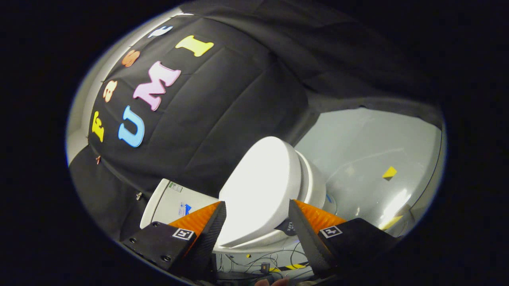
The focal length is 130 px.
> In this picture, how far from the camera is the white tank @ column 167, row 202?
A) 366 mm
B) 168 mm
A) 366 mm
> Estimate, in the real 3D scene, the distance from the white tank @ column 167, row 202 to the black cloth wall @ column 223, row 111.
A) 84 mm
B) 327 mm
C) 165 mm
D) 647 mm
D) 647 mm
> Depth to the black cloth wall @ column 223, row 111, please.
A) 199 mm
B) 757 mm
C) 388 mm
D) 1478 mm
B) 757 mm
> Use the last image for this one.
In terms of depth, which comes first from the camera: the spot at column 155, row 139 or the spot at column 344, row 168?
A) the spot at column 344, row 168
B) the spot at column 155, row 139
A) the spot at column 344, row 168
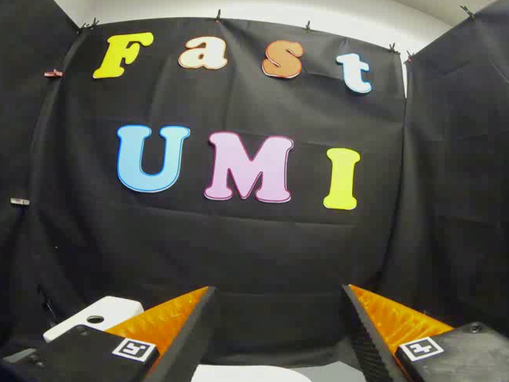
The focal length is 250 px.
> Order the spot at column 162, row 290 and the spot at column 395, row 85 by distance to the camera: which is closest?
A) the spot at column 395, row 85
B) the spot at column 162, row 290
B) the spot at column 162, row 290
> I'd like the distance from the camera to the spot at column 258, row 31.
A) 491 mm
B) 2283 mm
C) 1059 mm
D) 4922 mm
C) 1059 mm
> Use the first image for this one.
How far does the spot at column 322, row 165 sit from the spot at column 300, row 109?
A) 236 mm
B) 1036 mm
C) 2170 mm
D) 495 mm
D) 495 mm
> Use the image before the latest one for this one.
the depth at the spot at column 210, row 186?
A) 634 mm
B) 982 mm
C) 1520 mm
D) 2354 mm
B) 982 mm
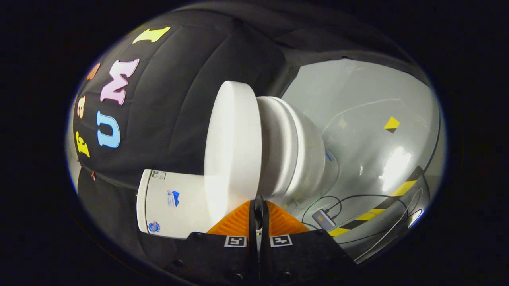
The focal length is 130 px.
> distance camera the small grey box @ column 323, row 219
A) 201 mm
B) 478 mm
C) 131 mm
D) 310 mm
D) 310 mm
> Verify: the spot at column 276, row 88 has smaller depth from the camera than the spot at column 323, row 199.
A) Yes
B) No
B) No
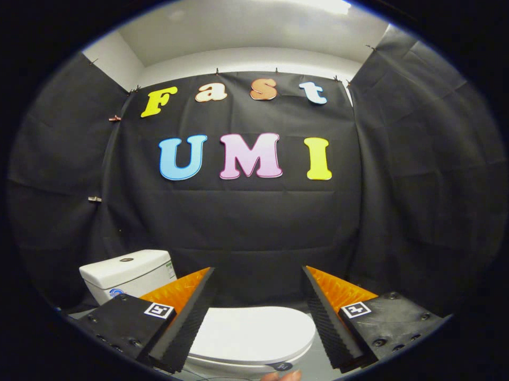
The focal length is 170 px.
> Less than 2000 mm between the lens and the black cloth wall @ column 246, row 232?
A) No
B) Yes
B) Yes
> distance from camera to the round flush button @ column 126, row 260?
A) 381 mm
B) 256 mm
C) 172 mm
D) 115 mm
A) 381 mm
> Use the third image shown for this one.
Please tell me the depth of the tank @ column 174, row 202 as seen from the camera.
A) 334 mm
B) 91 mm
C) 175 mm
A) 334 mm
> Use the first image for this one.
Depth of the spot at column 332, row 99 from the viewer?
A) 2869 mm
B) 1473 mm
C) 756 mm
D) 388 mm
C) 756 mm
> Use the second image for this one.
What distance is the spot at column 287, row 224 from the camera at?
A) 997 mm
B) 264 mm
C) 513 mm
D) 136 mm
A) 997 mm
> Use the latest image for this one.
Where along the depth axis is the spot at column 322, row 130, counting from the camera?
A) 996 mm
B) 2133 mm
A) 996 mm
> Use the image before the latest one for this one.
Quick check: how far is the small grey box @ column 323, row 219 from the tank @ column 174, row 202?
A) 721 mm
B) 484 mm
B) 484 mm
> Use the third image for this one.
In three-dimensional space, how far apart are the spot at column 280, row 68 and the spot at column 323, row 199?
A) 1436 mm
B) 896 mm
B) 896 mm
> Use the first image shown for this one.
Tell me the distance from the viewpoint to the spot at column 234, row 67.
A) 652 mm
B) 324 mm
A) 652 mm
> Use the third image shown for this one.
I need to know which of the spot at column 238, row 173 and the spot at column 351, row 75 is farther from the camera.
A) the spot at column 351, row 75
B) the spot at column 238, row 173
A) the spot at column 351, row 75
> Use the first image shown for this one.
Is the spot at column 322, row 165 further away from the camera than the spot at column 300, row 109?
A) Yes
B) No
B) No
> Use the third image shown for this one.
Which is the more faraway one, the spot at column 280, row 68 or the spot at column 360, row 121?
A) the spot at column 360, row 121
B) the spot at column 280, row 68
B) the spot at column 280, row 68
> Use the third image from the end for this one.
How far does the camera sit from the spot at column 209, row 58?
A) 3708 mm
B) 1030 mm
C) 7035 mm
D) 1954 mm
B) 1030 mm
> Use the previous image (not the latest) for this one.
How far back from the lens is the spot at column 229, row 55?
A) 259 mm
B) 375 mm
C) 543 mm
C) 543 mm
